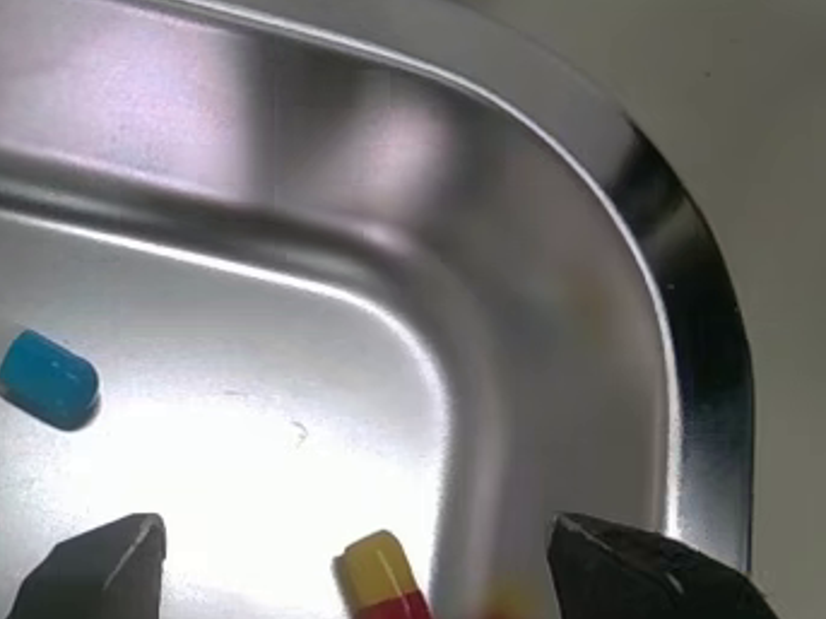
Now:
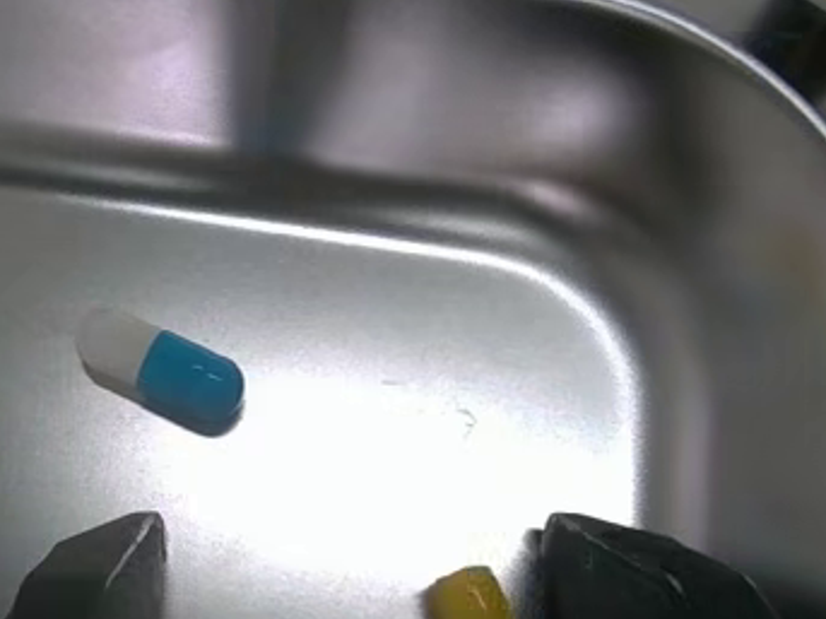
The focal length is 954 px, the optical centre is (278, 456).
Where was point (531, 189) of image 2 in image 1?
[365, 230]
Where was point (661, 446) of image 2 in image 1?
[465, 463]
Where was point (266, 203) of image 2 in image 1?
[129, 221]
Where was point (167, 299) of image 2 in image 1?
[28, 301]
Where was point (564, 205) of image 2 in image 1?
[393, 247]
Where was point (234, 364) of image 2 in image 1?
[90, 365]
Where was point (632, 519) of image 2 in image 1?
[437, 524]
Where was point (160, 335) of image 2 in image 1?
[22, 334]
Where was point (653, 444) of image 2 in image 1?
[459, 460]
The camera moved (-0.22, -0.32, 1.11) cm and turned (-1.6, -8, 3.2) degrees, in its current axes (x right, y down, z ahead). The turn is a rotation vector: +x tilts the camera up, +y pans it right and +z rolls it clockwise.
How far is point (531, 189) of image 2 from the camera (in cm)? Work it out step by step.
Match in image 1: (365, 230)
Lens distortion: small
Corrected for the turn = (365, 230) rotated by (1.6, 8, -3.2) degrees = (489, 188)
Shift in x = 489 - 531 = -42 px
Pixels from centre = 489 - 278 = 211 px
Depth = (focal length * move right - pixels from centre * move ahead) / shift = (954 * (-0.22) - 211 * 1.11) / (-42) = (-209.88 - 234.21) / (-42) = -444.09 / (-42) = 10.6 cm
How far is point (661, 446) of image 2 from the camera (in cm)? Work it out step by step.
Match in image 1: (465, 463)
Lens distortion: small
Corrected for the turn = (465, 463) rotated by (1.6, 8, -3.2) degrees = (608, 421)
Shift in x = 608 - 661 = -53 px
Pixels from centre = 608 - 278 = 330 px
Depth = (focal length * move right - pixels from centre * move ahead) / shift = (954 * (-0.22) - 330 * 1.11) / (-53) = (-209.88 - 366.3) / (-53) = -576.18 / (-53) = 10.9 cm
